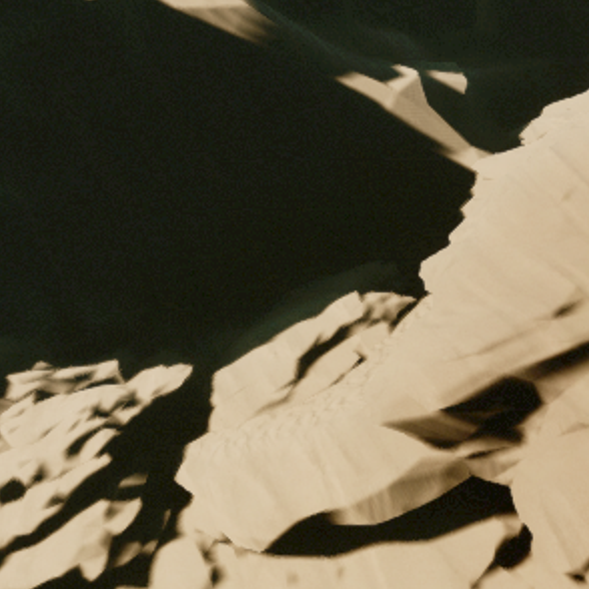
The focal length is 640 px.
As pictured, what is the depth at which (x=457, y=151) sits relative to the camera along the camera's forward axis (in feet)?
57.2

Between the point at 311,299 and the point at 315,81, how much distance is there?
6284mm

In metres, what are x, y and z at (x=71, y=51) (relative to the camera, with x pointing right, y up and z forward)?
(-5.62, 6.18, 17.08)

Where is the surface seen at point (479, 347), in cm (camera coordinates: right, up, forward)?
(290, -83, 971)

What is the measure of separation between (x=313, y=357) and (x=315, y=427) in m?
2.86

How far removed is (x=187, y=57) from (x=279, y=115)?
2901 mm

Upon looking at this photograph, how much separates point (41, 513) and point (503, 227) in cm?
985

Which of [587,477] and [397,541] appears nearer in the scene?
[587,477]

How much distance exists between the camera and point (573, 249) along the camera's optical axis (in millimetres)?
10928

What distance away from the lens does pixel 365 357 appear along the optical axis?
13771 mm

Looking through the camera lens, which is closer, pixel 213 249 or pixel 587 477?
pixel 587 477

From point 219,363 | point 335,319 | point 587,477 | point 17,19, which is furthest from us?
point 17,19

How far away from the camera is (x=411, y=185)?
17295mm

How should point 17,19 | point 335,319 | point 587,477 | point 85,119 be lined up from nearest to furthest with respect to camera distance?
point 587,477 → point 335,319 → point 17,19 → point 85,119

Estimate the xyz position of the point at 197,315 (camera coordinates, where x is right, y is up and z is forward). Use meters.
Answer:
(-2.56, -0.60, 17.64)

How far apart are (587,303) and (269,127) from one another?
10.5m

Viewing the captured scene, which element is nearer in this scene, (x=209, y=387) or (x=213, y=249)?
(x=209, y=387)

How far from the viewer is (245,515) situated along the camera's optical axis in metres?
10.7

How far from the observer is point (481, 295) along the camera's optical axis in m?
11.0

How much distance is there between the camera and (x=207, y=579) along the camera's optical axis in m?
10.4

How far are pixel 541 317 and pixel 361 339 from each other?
16.0 ft

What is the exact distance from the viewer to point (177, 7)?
17533 mm

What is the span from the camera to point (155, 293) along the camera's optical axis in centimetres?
1789
